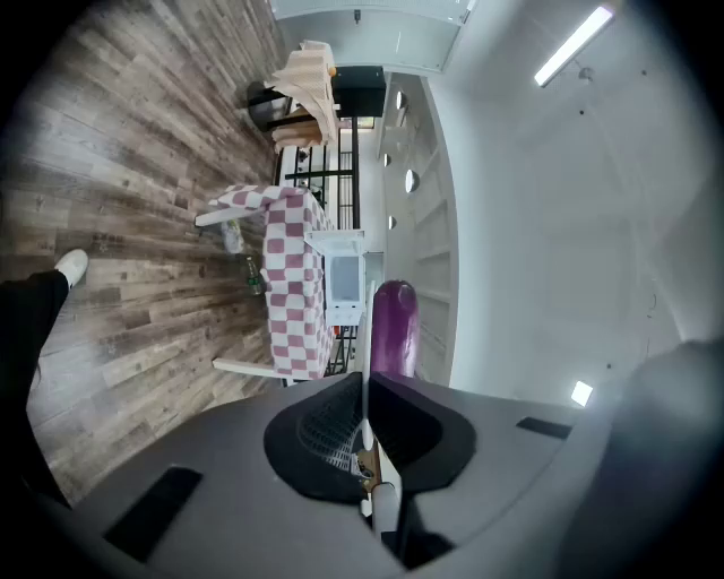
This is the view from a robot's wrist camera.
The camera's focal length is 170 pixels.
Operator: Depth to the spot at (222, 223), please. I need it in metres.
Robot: 0.96 m
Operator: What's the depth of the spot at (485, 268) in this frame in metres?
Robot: 1.88 m
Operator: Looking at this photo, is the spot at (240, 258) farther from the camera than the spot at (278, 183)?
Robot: no
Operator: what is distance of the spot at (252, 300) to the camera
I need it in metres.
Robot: 1.38 m
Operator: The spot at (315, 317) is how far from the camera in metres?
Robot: 0.82 m
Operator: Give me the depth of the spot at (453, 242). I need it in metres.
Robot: 1.92 m
